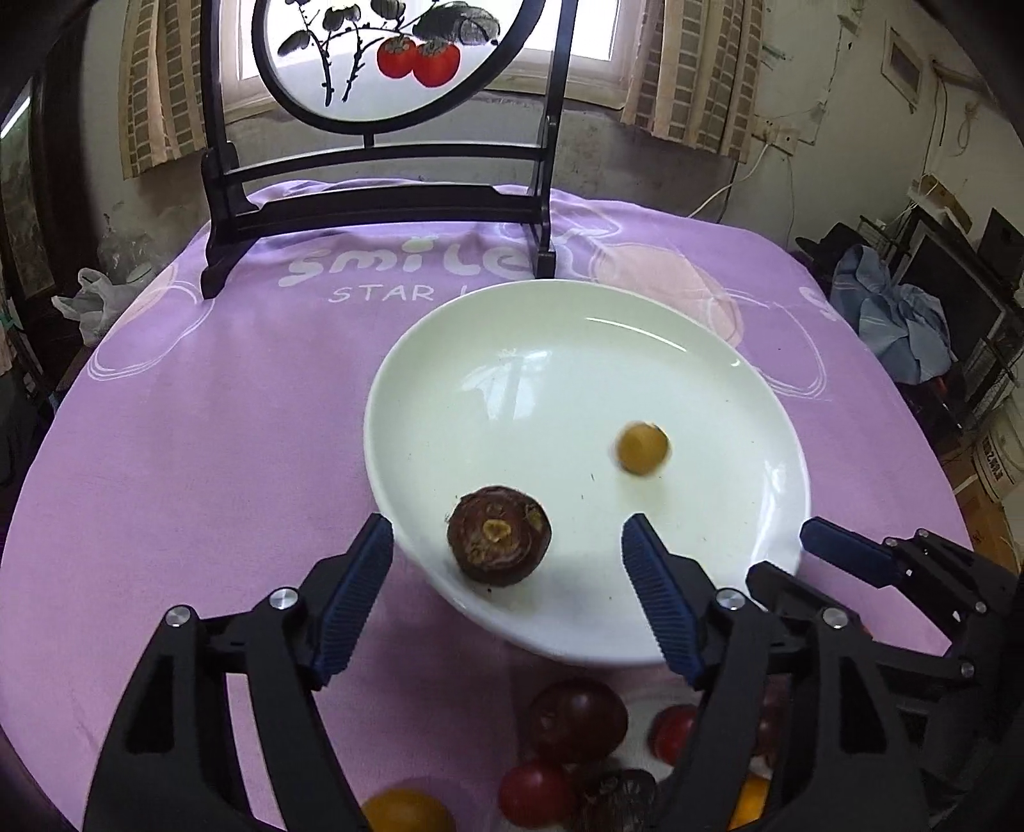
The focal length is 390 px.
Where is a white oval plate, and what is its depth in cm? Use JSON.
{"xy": [517, 385], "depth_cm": 24.1}
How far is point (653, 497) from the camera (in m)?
0.201
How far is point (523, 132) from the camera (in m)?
0.771
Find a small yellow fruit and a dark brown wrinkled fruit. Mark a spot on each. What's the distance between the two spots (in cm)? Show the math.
Small yellow fruit: at (641, 448), depth ≈ 19.6 cm
Dark brown wrinkled fruit: at (499, 530), depth ≈ 15.5 cm
Gap in the image plane ≈ 7.9 cm
Depth gap = 19.6 − 15.5 = 4.1 cm
Straight-line distance = √(gap in the image plane² + depth gap²) = √(7.9² + 4.1²) = 8.9 cm
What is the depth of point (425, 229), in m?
0.378
